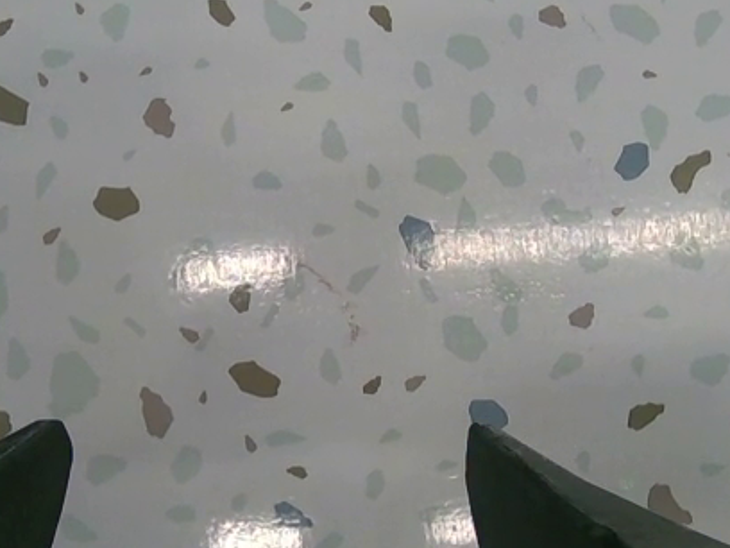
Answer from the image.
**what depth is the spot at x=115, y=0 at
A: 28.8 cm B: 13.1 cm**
A

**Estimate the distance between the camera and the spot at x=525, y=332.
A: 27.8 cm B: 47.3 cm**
A

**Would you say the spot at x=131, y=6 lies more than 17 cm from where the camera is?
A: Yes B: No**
A

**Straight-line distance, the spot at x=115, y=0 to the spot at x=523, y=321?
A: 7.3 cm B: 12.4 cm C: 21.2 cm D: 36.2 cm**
C

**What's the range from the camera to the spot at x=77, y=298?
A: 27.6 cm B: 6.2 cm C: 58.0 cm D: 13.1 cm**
A

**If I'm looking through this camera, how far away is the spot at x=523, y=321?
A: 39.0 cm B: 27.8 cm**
B

